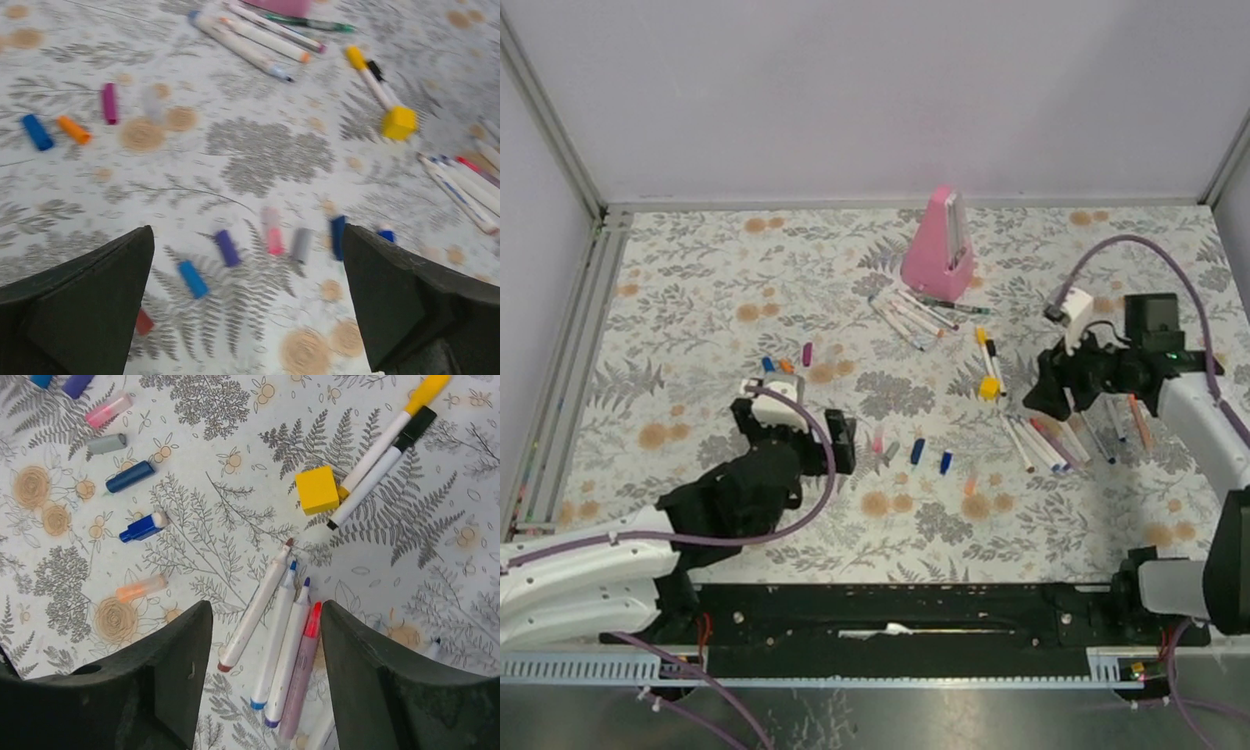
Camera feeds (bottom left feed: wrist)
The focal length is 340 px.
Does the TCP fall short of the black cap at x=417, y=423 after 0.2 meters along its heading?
nope
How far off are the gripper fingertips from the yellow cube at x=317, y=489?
about 0.111 meters
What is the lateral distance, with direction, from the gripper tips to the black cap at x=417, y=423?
right 0.104 meters
